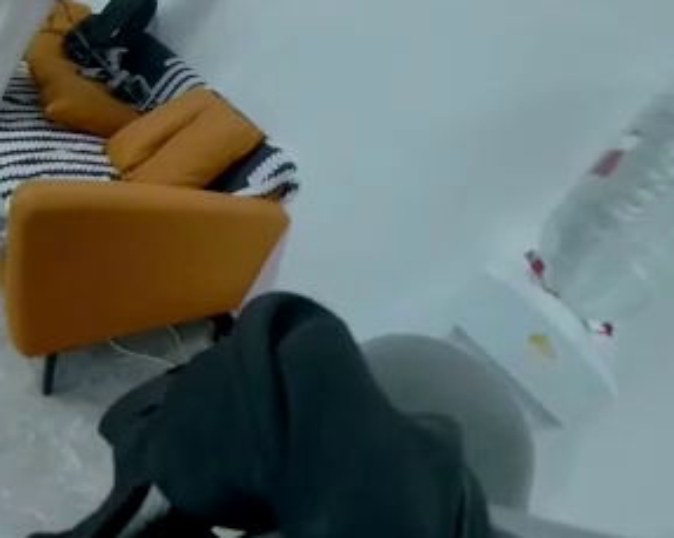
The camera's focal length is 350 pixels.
Q1. Work out whether the point at column 109, row 99 or the point at column 616, row 78 is the more distant one.
A1. The point at column 109, row 99.

Q2. Which of the point at column 635, row 506 and the point at column 611, row 393 is at the greater distance from the camera?
A2. The point at column 635, row 506.

Q3. Estimate depth: the point at column 487, row 62. Use metres.
A3. 0.744 meters.

Q4. How far away does the point at column 240, row 165 sit from the point where this was shot, in metres?
A4. 1.001 meters.

